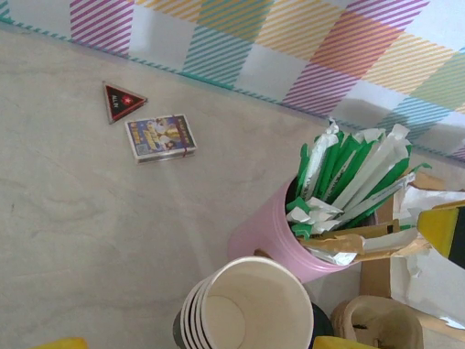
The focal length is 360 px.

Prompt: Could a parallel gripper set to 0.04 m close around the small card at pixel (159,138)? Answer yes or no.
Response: No

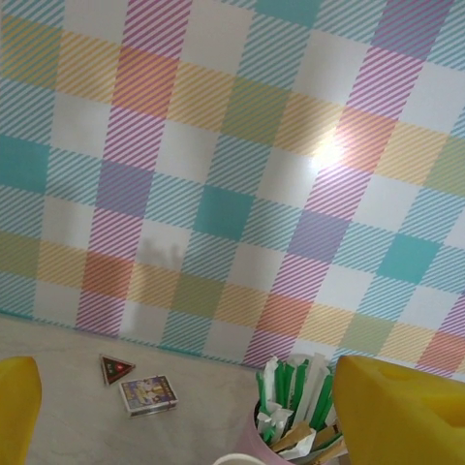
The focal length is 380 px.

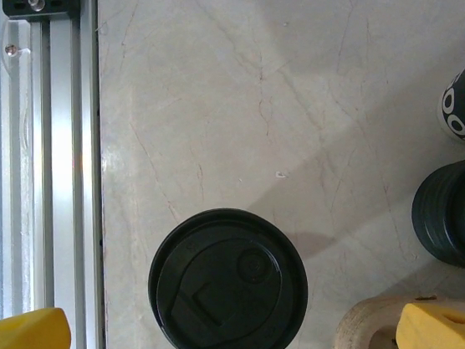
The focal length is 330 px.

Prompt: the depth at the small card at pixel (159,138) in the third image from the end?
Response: 0.488 m

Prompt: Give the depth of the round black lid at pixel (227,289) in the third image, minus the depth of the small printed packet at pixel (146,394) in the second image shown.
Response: -0.454 m

